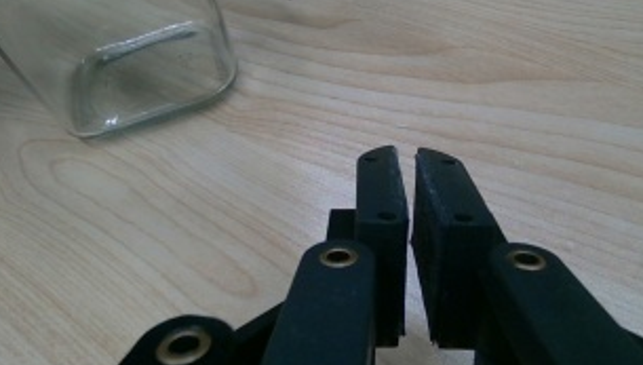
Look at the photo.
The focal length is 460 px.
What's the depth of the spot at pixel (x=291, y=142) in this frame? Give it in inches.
The spot at pixel (x=291, y=142) sits about 6.7 in away.
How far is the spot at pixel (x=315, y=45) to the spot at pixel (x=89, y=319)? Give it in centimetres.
The distance is about 13.9 cm.
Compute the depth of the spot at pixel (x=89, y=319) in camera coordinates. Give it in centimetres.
13.9 cm, roughly.
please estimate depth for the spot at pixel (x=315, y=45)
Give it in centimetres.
It's about 20.8 cm away.
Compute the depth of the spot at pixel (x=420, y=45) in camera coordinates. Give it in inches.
I'd say 7.7 in.
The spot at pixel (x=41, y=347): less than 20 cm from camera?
yes
